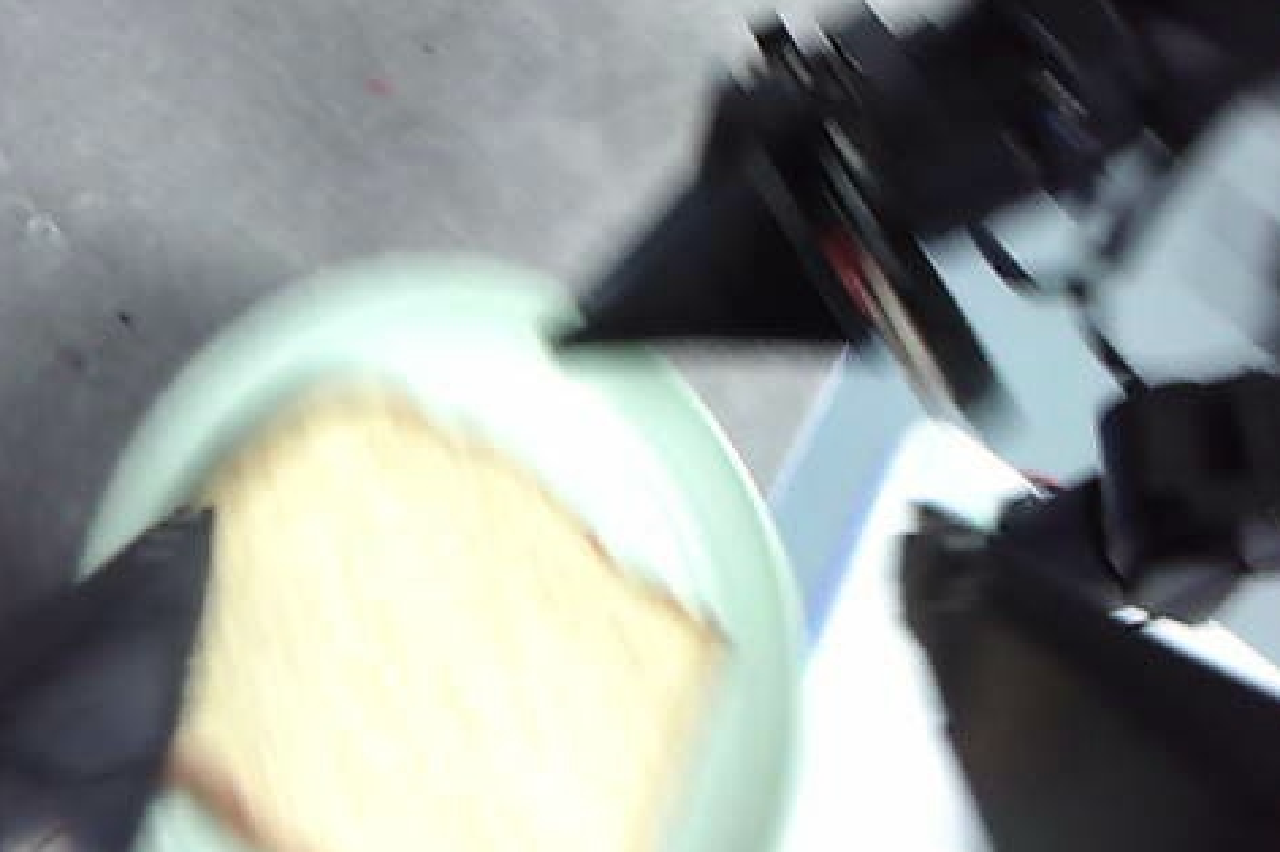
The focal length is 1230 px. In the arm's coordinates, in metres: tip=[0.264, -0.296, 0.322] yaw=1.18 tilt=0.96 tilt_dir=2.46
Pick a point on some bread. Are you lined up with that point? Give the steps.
Bread: at (443, 714)
Going straight down, the gripper lands at: (345, 732)
Error right in the picture ≈ 0.016 m
Error up in the picture ≈ 0.005 m
Picture right, in the arm's axes = (cos(yaw), sin(yaw)) = (cos(1.18), sin(1.18)) = (0.381, 0.925)
Picture up, in the arm's axes = (-sin(yaw), cos(yaw)) = (-0.925, 0.381)
Move = error right × picture right + error up × picture up = 0.016 × (0.381, 0.925) + 0.005 × (-0.925, 0.381) = (0.001, 0.017) m
Target = tip + move = (0.264, -0.296) + (0.001, 0.017) = (0.265, -0.279) m
Distance to move = √(0.001² + 0.017²) = 0.017 m
Lined up (within 0.02 m)? 0.017 < 0.02, so yes
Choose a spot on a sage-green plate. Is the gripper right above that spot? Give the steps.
Sage-green plate: at (606, 424)
Going straight down, the gripper lands at: (345, 732)
Error right in the picture ≈ 0.065 m
Error up in the picture ≈ 0.083 m
Picture right, in the arm's axes = (cos(yaw), sin(yaw)) = (cos(1.18), sin(1.18)) = (0.381, 0.925)
Picture up, in the arm's axes = (-sin(yaw), cos(yaw)) = (-0.925, 0.381)
Move = error right × picture right + error up × picture up = 0.065 × (0.381, 0.925) + 0.083 × (-0.925, 0.381) = (-0.052, 0.092) m
Target = tip + move = (0.264, -0.296) + (-0.052, 0.092) = (0.212, -0.204) m
Distance to move = √((-0.052)² + 0.092²) = 0.106 m
Lined up (within 0.02 m)? 0.106 ≥ 0.02, so no
